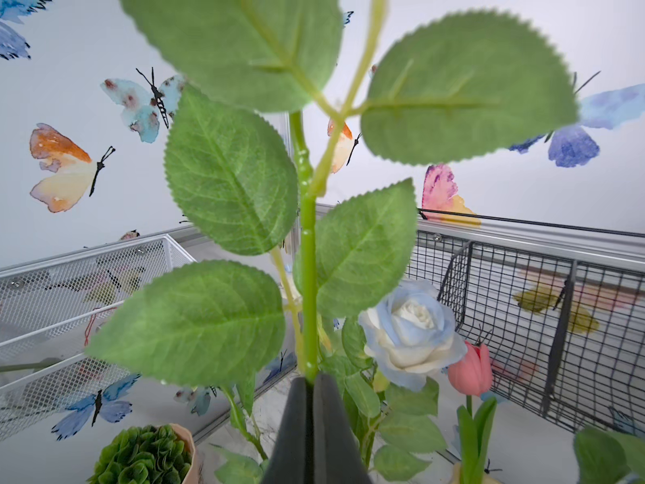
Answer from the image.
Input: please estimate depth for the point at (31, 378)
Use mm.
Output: 243 mm.
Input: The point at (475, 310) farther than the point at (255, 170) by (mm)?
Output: 369 mm.
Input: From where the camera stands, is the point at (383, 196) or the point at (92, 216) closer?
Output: The point at (383, 196).
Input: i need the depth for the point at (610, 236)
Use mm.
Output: 325 mm.
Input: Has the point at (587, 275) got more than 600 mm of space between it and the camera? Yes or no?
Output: No.
